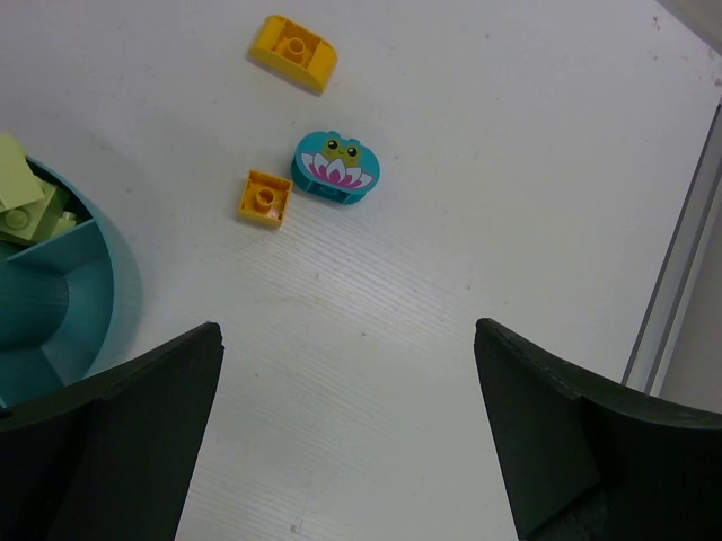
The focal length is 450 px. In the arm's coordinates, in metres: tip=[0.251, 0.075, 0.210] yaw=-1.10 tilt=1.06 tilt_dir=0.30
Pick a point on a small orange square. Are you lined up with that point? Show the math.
Small orange square: pixel (264, 202)
Spot straight below the gripper: (285, 340)
Offset right in the image ≈ -0.019 m
Offset up in the image ≈ 0.099 m
Image right, in the arm's axes = (cos(yaw), sin(yaw)) = (cos(-1.10), sin(-1.10)) = (0.454, -0.891)
Image up, in the arm's axes = (-sin(yaw), cos(yaw)) = (0.891, 0.454)
Move = offset right × image right + offset up × image up = -0.019 × (0.454, -0.891) + 0.099 × (0.891, 0.454) = (0.080, 0.062) m
New position = tip + move = (0.251, 0.075) + (0.080, 0.062) = (0.331, 0.137) m
Distance to move = √(0.080² + 0.062²) = 0.101 m
Lined up (within 0.02 m)? 0.101 ≥ 0.02, so no
